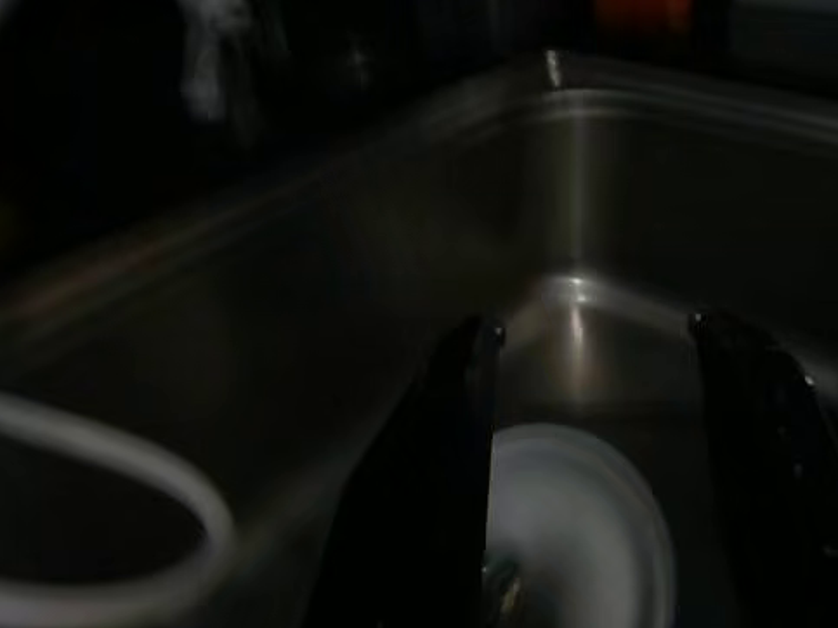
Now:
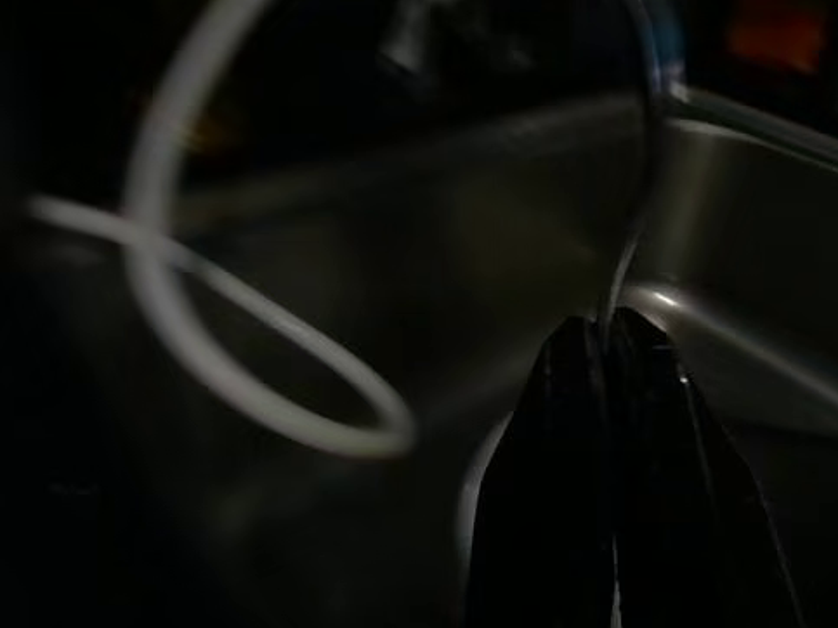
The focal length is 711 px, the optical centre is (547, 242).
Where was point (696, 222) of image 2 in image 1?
[597, 196]
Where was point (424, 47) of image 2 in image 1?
[228, 77]
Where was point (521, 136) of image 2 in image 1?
[371, 149]
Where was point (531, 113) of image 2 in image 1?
[380, 121]
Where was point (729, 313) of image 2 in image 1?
[650, 283]
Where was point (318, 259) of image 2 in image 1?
[145, 343]
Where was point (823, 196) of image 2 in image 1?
[719, 146]
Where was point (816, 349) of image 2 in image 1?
[743, 306]
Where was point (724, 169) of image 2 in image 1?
[613, 135]
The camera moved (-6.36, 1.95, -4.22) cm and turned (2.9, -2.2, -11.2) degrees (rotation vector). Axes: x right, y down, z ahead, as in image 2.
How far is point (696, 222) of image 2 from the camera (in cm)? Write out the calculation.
Same point in image 1: (597, 196)
Lens distortion: small
Without the rotation = (597, 196) rotated by (-2.9, 2.2, 11.2) degrees = (629, 245)
Parallax in x = 629 - 696 = -67 px
Pixels from centre = 629 - 547 = 82 px
Depth = (focal length · move right - pixels from centre · move ahead) / parallax = (711 · (-6.36) - 82 · (-4.22)) / (-67) = (-4521.96 - (-346.04)) / (-67) = -4175.92 / (-67) = 62.3 cm
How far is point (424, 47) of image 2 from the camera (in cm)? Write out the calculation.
Same point in image 1: (228, 77)
Lens distortion: small
Without the rotation = (228, 77) rotated by (-2.9, 2.2, 11.2) degrees = (297, 62)
Parallax in x = 297 - 424 = -127 px
Pixels from centre = 297 - 547 = -250 px
Depth = (focal length · move right - pixels from centre · move ahead) / parallax = (711 · (-6.36) - (-250) · (-4.22)) / (-127) = (-4521.96 - 1055) / (-127) = -5576.96 / (-127) = 43.9 cm
